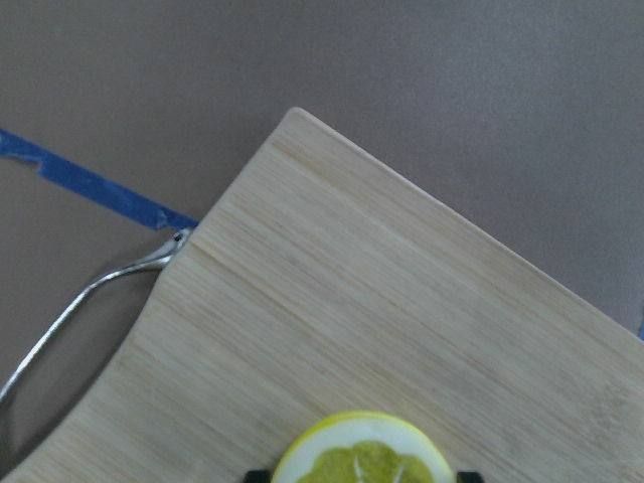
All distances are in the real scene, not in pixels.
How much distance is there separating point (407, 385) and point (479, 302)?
0.131 feet

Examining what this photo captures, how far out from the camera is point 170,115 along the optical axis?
18.6 cm

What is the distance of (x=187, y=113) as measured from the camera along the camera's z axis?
0.186 m

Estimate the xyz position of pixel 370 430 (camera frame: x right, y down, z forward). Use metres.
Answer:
(0.015, 0.061, 0.148)

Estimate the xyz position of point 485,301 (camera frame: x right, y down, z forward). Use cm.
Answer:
(5.9, 2.2, 16.9)

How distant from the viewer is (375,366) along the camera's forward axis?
0.161 m

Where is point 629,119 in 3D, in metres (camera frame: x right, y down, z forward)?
(0.135, -0.053, 0.204)

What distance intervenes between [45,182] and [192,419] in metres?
0.105

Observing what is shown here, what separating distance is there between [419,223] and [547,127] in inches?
3.12

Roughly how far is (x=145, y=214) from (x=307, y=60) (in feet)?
0.300

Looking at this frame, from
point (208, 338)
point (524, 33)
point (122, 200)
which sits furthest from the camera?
point (524, 33)

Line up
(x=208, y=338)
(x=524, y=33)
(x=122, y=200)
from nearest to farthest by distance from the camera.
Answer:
1. (x=208, y=338)
2. (x=122, y=200)
3. (x=524, y=33)

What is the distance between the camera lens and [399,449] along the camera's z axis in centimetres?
14.7

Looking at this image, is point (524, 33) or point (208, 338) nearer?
point (208, 338)

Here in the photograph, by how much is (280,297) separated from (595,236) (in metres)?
0.133

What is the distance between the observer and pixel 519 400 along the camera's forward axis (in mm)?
163

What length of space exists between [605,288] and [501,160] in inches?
2.63

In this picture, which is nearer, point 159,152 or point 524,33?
point 159,152

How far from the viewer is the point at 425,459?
0.148 m

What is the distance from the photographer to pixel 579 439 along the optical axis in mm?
163

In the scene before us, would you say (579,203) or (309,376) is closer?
(309,376)

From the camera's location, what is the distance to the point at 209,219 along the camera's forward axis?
16.5 centimetres

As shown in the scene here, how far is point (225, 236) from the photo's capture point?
0.539 feet
